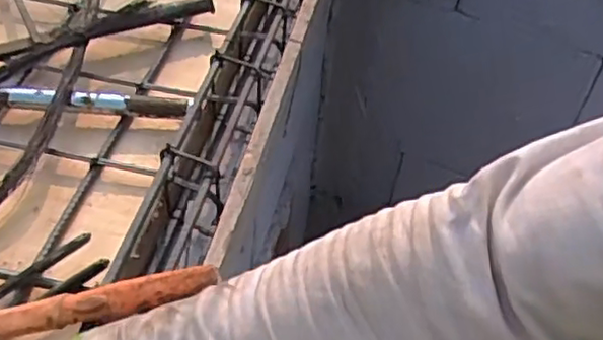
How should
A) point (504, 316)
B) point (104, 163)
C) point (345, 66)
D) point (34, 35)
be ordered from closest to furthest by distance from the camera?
1. point (504, 316)
2. point (104, 163)
3. point (34, 35)
4. point (345, 66)

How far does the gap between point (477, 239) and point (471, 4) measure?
1070 millimetres

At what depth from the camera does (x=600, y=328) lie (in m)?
0.280

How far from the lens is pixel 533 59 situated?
1.303 metres

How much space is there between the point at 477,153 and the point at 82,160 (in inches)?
39.14

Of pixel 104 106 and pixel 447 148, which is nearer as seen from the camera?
pixel 104 106

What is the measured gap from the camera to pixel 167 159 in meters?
0.699

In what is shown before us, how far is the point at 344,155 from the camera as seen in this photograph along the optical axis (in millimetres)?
1664

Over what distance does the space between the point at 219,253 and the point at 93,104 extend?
11.86 inches

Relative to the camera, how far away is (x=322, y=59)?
57.67 inches

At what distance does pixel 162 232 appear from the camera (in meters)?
0.758

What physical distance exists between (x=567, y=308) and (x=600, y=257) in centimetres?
3.4

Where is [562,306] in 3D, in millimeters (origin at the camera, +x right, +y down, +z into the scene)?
(108, 56, 280)

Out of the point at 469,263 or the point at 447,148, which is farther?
the point at 447,148

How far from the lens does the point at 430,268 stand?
0.304 metres

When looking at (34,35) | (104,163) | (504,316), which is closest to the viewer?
(504,316)

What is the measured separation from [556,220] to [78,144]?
27.51 inches

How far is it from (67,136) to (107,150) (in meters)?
0.099

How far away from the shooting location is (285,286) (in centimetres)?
33.7

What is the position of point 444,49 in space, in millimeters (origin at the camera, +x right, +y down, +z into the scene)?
(295, -250, 1365)

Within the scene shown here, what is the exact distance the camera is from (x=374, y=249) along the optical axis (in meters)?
0.319

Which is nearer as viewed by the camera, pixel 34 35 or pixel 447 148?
pixel 34 35

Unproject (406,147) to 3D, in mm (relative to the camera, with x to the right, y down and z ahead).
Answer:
(248, -54, 1574)
